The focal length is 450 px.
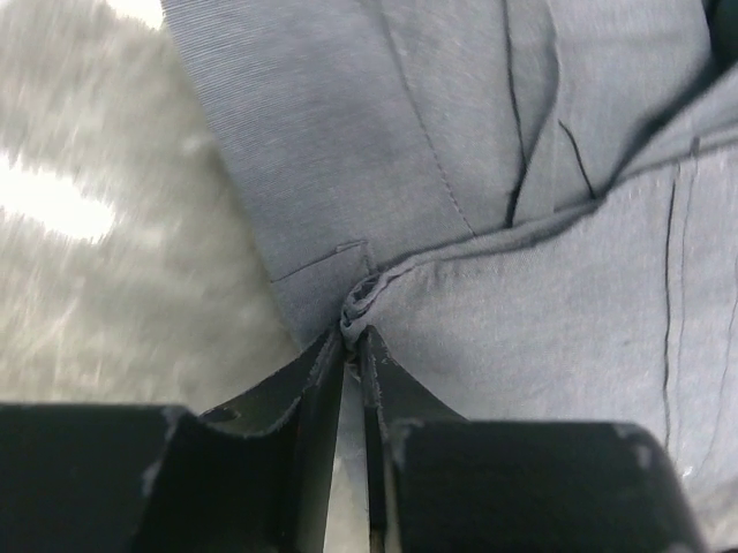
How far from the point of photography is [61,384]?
5.11 inches

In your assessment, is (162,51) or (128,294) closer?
(162,51)

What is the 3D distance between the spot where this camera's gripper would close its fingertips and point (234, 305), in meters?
0.038

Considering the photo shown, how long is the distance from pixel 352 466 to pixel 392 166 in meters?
0.119

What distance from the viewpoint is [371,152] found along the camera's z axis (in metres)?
0.131

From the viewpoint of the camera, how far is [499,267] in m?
0.154

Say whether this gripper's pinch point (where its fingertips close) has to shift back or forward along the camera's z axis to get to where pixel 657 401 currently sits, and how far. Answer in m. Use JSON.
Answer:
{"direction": "forward", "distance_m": 0.052}

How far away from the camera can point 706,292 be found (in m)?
0.183

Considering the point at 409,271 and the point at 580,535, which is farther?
the point at 409,271

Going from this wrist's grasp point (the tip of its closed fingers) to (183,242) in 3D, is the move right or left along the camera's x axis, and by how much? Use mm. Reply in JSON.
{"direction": "left", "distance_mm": 45}

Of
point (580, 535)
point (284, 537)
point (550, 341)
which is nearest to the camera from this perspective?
point (580, 535)

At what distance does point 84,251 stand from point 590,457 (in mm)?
126

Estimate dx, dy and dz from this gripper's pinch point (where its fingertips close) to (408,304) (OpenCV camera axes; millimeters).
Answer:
(20, -9, 0)

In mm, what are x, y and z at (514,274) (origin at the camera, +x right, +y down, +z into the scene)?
(51, -2, 157)

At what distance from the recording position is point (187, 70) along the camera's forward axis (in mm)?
108

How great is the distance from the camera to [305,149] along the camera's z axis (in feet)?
0.410

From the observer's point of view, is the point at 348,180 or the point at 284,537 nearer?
the point at 284,537

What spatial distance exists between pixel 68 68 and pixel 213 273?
60 mm

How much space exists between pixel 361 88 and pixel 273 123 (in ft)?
0.085

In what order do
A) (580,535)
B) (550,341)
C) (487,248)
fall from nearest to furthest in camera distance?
(580,535) < (487,248) < (550,341)

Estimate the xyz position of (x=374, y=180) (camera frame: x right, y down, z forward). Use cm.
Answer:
(0.2, -2.9, 13.4)

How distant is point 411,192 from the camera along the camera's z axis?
0.139 m

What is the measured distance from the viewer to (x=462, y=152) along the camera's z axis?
0.139 metres

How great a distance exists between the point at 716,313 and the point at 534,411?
0.088m

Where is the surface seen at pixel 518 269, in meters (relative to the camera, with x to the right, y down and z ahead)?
(0.052, -0.004, 0.156)

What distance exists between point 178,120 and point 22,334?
0.236 ft

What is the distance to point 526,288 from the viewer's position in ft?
0.526
